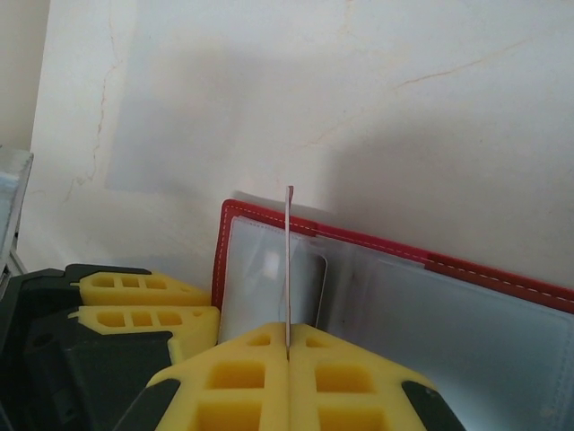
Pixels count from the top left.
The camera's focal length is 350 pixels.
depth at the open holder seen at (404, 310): 4.6 inches
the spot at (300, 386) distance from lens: 2.5 inches
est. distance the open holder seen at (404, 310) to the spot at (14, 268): 20.3 inches
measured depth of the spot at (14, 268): 17.8 inches
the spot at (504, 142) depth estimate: 4.0 inches
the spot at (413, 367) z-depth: 4.5 inches
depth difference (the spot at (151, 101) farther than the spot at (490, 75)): 5.2 inches
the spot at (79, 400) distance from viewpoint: 5.0 inches
